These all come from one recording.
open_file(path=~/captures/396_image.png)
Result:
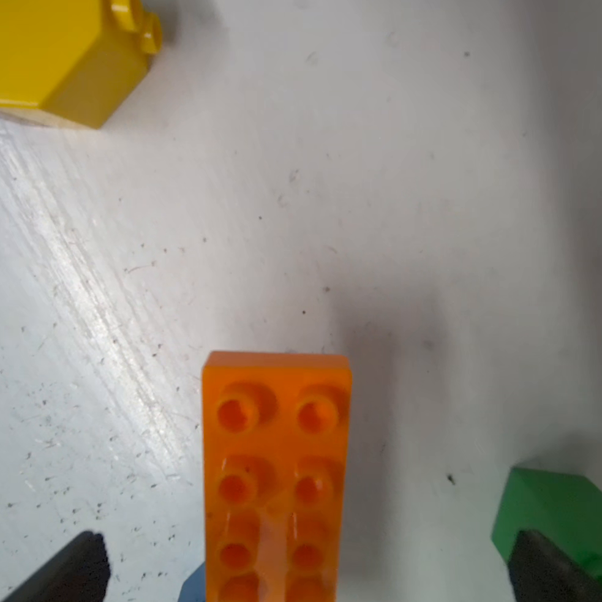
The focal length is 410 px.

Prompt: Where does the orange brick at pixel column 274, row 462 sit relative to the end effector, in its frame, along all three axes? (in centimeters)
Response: 0.7 cm left, 2.0 cm up and 0.6 cm forward, relative to the hand.

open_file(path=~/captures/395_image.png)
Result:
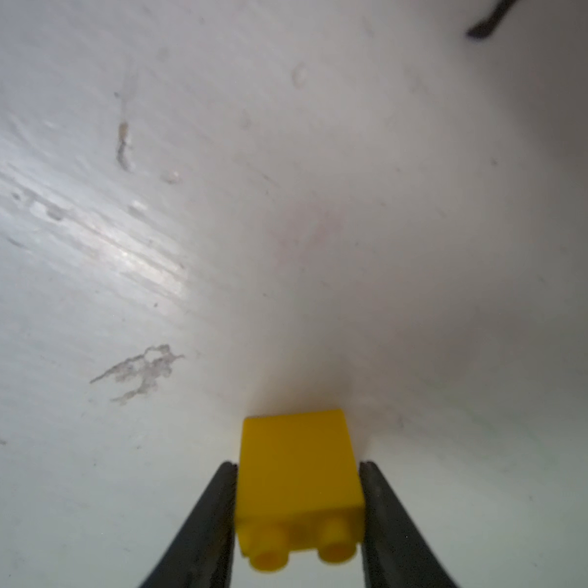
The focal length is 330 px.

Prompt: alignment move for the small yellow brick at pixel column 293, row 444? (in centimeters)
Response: 0.1 cm left and 1.0 cm up.

